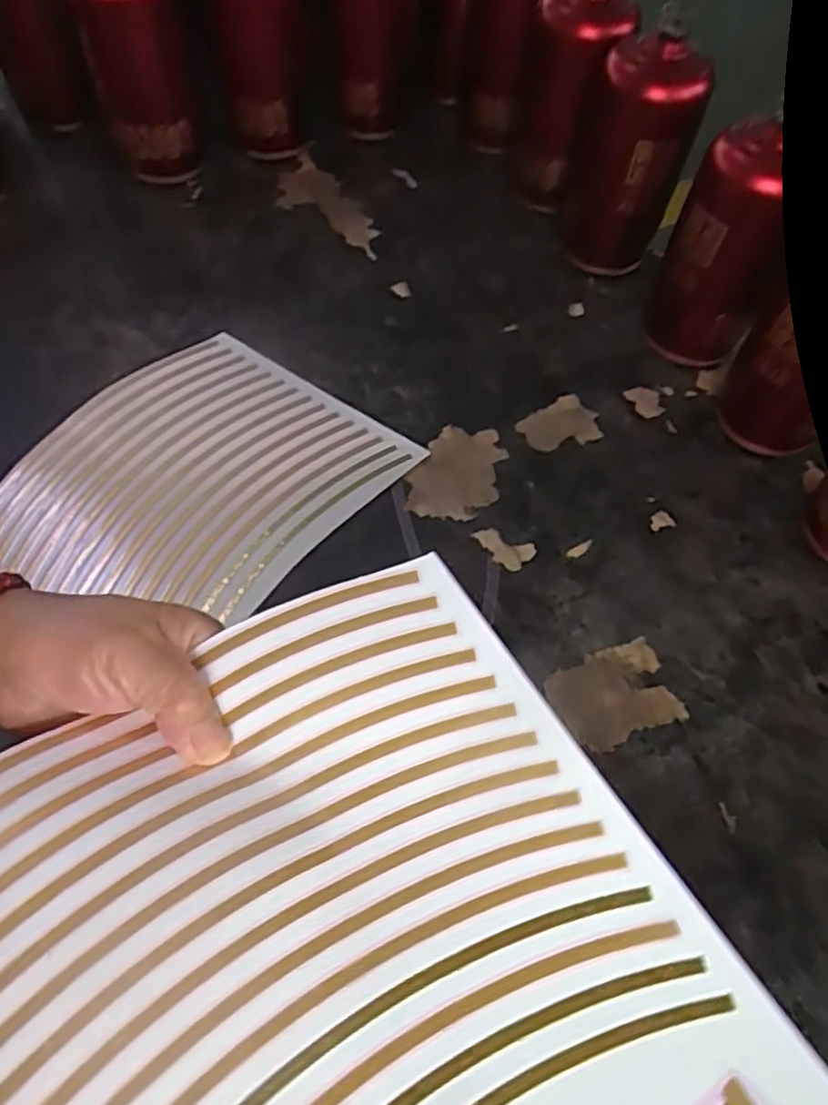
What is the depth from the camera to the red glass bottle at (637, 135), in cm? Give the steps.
Edge pixels: (677, 26), (585, 272)
Actual size across the view ~ 21.6 cm
Size in the image = sqrt((677 - 585)**2 + (272 - 26)**2) = 263 px
Focal length ~ 730 px
Distance from the camera = focal length * actual size / size in the image = 730 * 21.6 / 263 = 60.0 cm
